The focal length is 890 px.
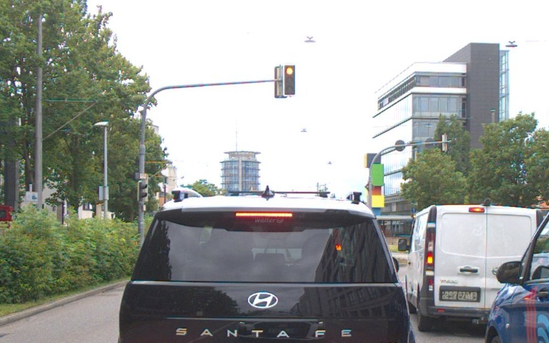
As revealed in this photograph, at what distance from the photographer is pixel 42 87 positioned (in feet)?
136

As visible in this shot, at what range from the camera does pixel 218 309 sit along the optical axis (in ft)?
16.2

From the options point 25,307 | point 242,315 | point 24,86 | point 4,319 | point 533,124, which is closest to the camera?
point 242,315

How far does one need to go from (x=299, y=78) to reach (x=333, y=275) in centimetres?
2346

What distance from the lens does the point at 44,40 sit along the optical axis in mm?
49577

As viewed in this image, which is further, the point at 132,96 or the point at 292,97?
the point at 132,96

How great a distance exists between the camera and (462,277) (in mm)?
13210

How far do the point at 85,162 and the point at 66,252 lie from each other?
99.8ft

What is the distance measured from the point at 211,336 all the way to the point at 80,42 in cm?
4588

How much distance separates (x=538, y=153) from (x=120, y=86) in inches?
1154

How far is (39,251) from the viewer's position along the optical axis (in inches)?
712

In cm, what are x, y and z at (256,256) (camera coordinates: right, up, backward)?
(-14, -62, -681)

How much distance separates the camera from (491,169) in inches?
2570

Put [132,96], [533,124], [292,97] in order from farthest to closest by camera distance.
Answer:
[533,124], [132,96], [292,97]

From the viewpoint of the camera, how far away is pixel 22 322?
16036 mm

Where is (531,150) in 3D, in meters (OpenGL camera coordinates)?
(18.64, 1.47, -64.29)

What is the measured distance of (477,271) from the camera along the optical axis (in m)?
13.2

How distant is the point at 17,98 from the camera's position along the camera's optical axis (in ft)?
134

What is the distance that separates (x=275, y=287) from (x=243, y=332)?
297mm

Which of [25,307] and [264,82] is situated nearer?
[25,307]

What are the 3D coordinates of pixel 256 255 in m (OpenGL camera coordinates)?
(-0.14, -0.62, -6.90)

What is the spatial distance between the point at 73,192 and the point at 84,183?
147 cm

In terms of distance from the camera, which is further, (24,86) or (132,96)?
(132,96)
